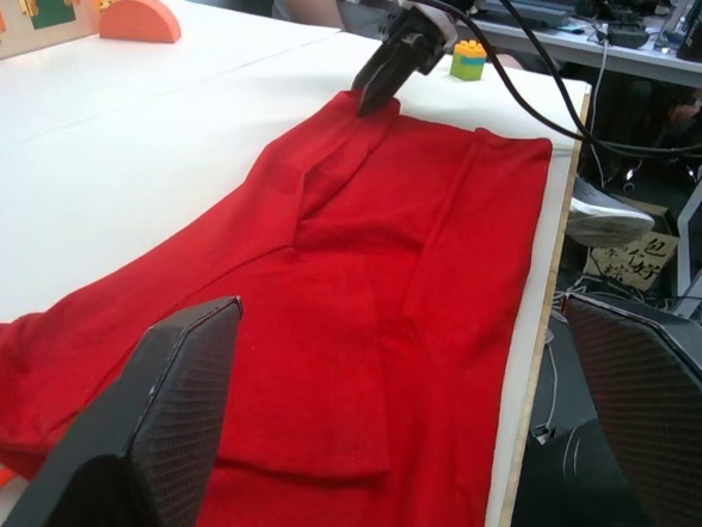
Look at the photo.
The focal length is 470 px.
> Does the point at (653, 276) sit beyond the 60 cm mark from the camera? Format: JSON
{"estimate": true}
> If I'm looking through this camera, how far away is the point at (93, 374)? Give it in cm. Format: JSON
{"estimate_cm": 19.3}
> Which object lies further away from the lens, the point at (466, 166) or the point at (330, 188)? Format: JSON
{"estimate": "point at (466, 166)"}
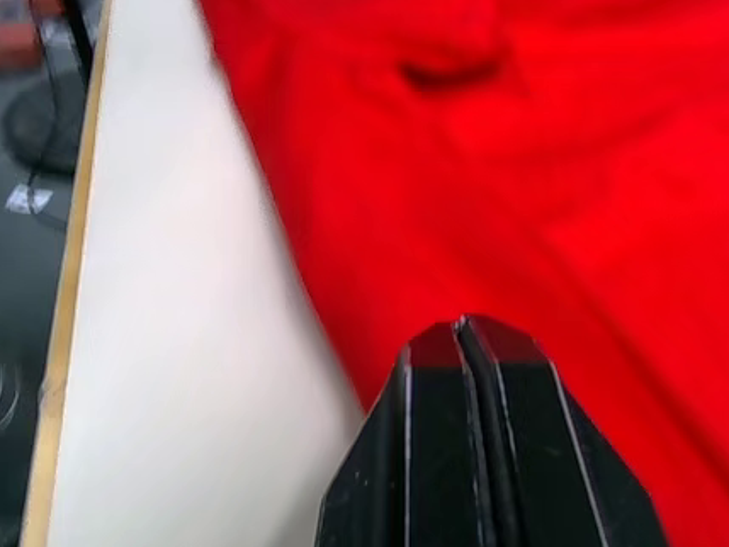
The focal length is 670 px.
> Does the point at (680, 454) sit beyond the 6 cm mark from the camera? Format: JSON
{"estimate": true}
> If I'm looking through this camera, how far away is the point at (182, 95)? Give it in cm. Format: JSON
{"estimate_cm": 21.0}
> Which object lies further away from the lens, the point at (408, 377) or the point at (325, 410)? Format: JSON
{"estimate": "point at (325, 410)"}
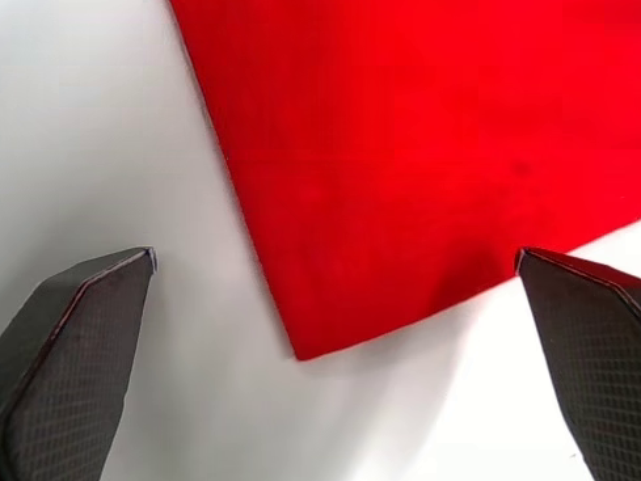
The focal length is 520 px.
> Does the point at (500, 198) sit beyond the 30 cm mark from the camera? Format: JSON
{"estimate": false}
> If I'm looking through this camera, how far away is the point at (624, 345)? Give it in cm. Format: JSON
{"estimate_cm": 7.0}
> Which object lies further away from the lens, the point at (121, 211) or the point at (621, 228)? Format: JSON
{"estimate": "point at (621, 228)"}
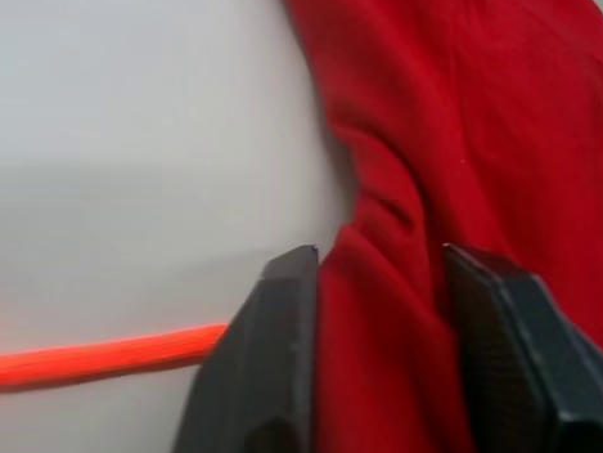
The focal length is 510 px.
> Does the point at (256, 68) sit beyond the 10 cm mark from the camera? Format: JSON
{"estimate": true}
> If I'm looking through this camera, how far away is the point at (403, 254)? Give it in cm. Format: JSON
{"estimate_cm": 8.9}
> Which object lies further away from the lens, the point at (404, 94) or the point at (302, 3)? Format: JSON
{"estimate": "point at (302, 3)"}
